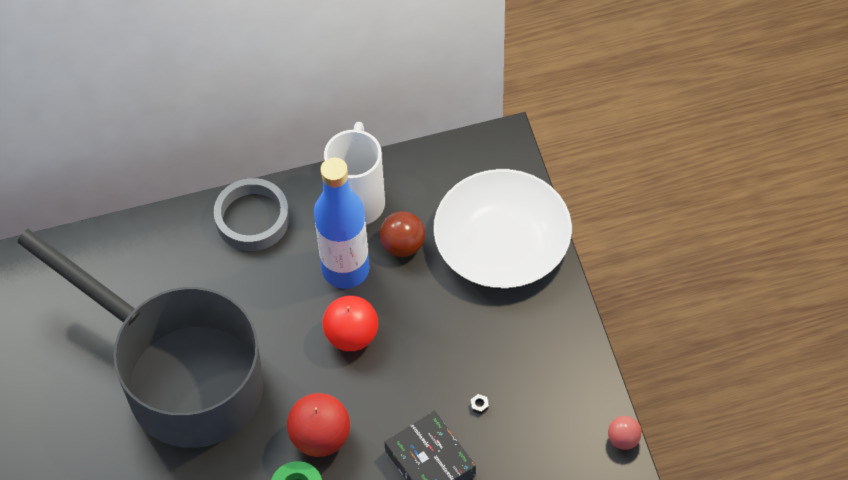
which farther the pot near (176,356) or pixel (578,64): pixel (578,64)
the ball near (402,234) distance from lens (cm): 248
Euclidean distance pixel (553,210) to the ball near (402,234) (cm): 20
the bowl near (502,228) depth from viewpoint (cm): 254
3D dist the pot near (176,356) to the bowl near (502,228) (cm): 44
